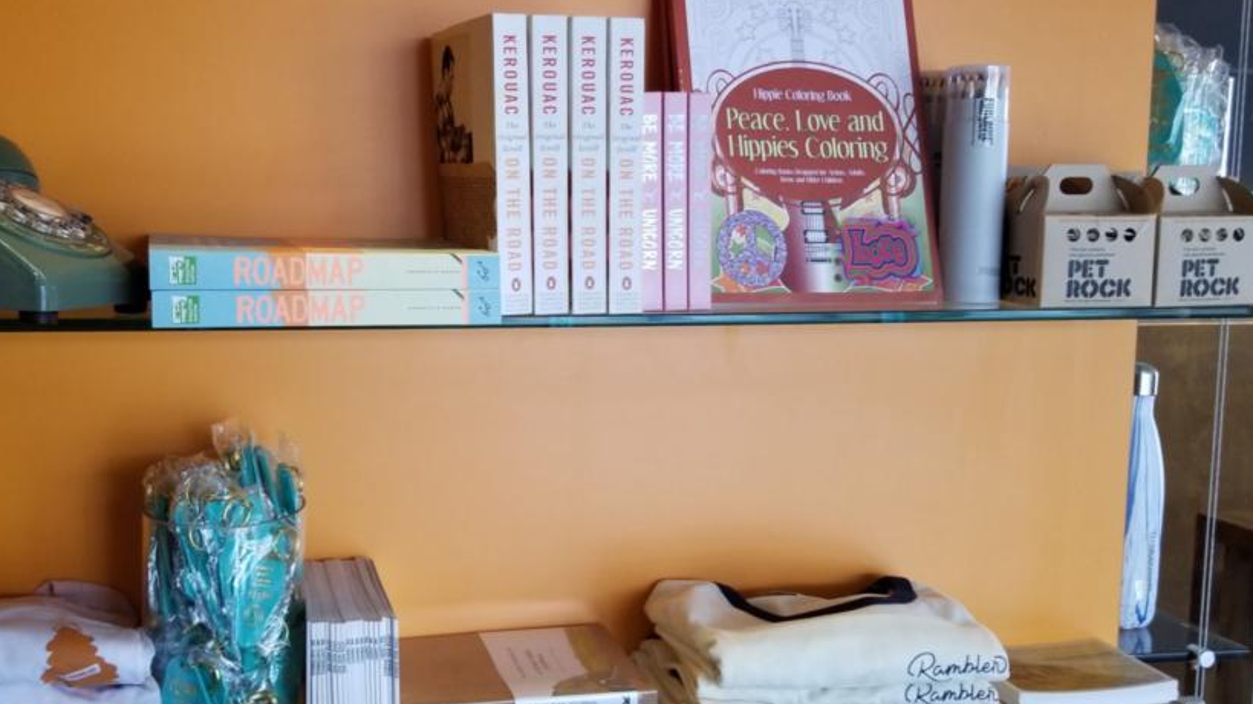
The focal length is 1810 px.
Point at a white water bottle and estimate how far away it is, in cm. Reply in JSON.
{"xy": [1142, 507], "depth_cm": 172.5}
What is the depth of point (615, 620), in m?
1.642
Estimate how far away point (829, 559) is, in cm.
167.2
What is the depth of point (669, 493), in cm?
163.6
